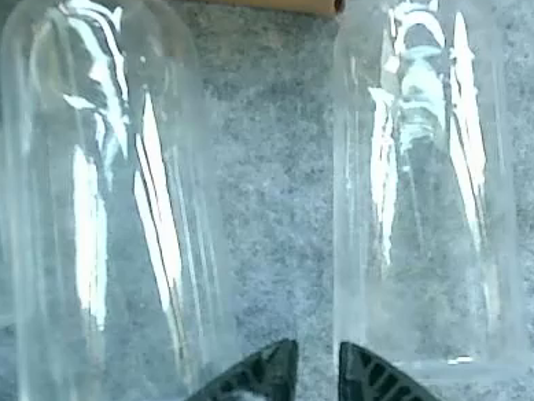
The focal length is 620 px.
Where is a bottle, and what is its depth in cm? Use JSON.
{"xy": [427, 280], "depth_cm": 15.9}
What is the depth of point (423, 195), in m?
0.163
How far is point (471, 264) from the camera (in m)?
0.163
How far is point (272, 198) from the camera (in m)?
0.158
